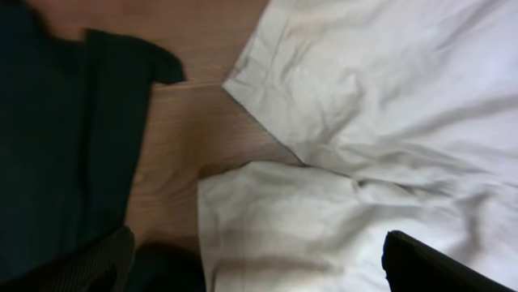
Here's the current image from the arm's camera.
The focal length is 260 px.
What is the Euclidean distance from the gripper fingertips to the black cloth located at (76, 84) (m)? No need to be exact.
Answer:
Looks like 0.28 m.
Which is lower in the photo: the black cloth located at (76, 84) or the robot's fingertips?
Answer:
The robot's fingertips are lower in the photo.
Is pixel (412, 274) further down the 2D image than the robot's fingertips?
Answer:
Yes.
